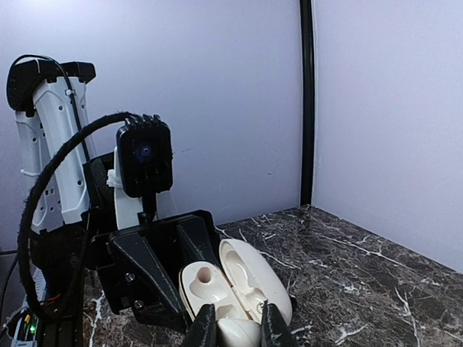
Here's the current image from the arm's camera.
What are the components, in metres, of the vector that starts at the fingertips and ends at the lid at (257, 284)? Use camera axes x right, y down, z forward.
(0.008, -0.008, 0.014)
